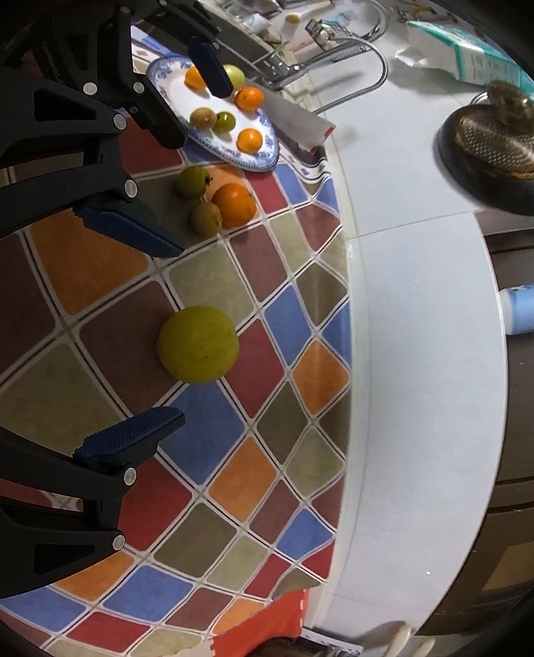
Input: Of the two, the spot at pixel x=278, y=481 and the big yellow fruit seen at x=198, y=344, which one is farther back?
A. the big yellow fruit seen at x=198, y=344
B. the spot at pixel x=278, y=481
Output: B
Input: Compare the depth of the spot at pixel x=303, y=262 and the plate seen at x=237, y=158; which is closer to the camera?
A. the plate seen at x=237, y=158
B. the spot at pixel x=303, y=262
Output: A
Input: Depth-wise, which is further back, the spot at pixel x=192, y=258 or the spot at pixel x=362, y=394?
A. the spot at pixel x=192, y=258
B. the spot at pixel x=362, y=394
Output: B
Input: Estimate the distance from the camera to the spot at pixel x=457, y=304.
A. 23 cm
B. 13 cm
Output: A
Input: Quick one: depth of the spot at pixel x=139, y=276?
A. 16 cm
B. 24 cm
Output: A
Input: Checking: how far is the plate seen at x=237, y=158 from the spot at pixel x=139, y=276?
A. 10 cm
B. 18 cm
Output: B
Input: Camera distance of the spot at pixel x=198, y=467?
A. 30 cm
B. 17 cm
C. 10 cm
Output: B
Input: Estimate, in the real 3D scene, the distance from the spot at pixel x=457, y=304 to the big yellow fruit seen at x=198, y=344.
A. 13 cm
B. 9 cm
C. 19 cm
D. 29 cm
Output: D
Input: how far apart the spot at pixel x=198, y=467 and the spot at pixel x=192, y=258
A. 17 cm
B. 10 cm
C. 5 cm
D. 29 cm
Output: A
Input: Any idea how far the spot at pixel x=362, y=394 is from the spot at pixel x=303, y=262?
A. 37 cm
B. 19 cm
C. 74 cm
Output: B
